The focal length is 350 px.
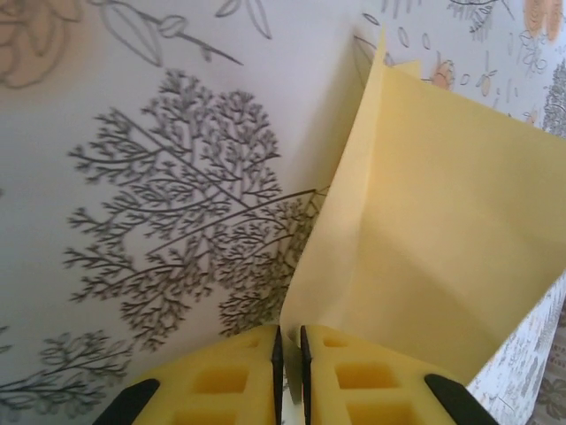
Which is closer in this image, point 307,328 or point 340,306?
point 307,328

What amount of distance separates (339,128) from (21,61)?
0.248 ft

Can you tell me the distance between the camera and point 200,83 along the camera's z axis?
71mm

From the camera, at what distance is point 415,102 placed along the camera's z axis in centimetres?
11.0

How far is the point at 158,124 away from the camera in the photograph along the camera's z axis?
67 millimetres

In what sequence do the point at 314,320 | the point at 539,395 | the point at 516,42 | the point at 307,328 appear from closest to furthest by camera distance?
1. the point at 307,328
2. the point at 314,320
3. the point at 516,42
4. the point at 539,395

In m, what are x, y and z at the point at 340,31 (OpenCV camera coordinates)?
(0.015, -0.050, 0.095)

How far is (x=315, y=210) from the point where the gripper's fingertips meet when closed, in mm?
37

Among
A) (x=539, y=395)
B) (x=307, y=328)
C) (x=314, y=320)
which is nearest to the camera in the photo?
(x=307, y=328)

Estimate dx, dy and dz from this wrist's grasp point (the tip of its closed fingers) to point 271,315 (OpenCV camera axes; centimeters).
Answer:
(-0.6, -0.5, 0.6)

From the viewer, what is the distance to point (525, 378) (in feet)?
1.445

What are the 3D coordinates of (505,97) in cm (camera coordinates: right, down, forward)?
(12.2, -6.4, 19.0)

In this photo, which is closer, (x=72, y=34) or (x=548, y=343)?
(x=72, y=34)

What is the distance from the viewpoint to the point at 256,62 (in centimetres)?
7.9

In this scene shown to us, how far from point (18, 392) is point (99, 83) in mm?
56

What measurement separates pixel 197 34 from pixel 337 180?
0.056 metres

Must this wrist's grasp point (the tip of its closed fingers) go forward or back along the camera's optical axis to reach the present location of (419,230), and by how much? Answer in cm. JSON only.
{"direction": "forward", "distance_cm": 2.1}

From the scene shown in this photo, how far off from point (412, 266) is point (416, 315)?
0.055ft

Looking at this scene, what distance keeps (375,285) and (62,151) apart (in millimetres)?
98

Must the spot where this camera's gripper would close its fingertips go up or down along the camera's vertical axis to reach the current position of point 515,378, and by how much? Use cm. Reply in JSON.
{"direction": "down", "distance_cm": 15.5}

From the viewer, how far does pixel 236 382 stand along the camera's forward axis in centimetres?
7.1

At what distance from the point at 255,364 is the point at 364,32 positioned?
9.5 centimetres

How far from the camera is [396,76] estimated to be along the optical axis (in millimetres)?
110

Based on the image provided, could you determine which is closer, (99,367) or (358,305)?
(99,367)

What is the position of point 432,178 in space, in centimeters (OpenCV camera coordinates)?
(4.8, -1.1, 11.2)

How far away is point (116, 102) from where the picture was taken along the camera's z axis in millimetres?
61

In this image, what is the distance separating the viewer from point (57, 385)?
6.4cm
